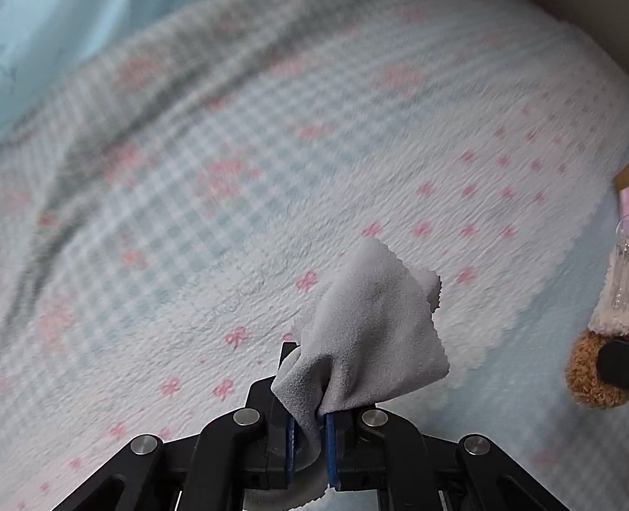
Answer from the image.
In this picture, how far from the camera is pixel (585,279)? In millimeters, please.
Estimated at 233 mm.
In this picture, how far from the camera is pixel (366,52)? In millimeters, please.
Estimated at 318 mm.
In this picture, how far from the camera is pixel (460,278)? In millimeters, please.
Estimated at 235 mm.
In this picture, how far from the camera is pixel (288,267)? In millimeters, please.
Estimated at 236 mm.
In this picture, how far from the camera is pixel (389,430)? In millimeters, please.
Estimated at 75 mm.
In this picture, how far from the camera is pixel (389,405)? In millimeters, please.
Estimated at 203 mm.
